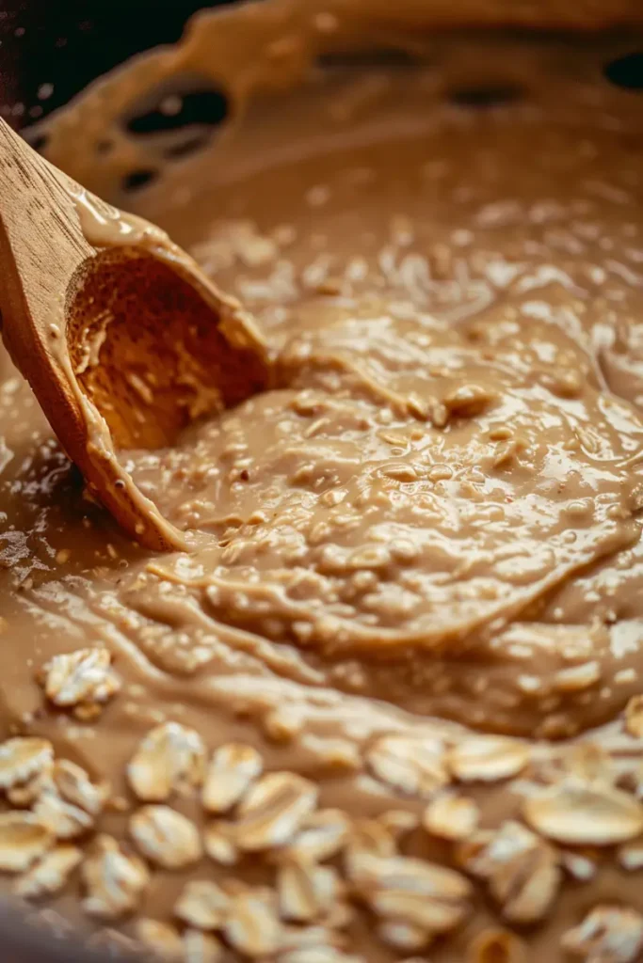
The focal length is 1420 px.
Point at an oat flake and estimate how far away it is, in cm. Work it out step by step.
Position in the image: (412, 891)
Endpoints: (352, 871), (469, 909)
Size in the image = sqrt((469 - 352)^2 + (909 - 871)^2) = 123 px
True size ≈ 1.1 cm
Distance = focal length * true size / size in the image = 1420 * 1.1 / 123 = 12.7 cm
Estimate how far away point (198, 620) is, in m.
0.145
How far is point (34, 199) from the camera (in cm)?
15.0
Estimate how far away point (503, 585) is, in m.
0.143
